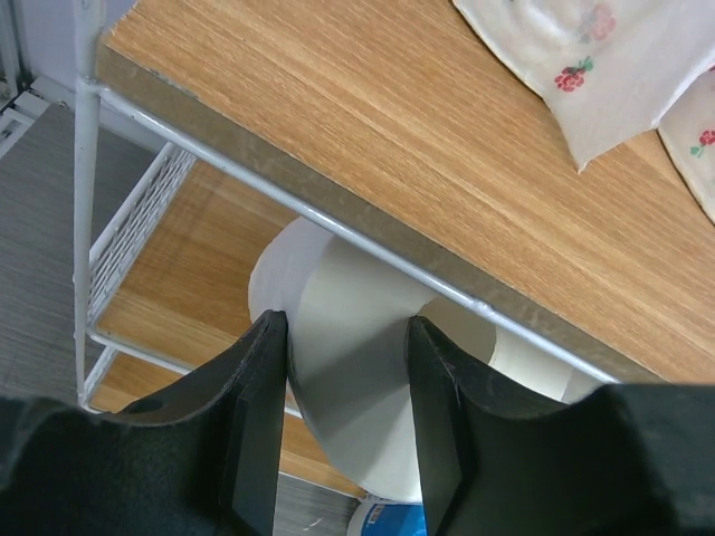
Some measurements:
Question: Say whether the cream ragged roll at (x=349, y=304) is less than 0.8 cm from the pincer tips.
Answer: no

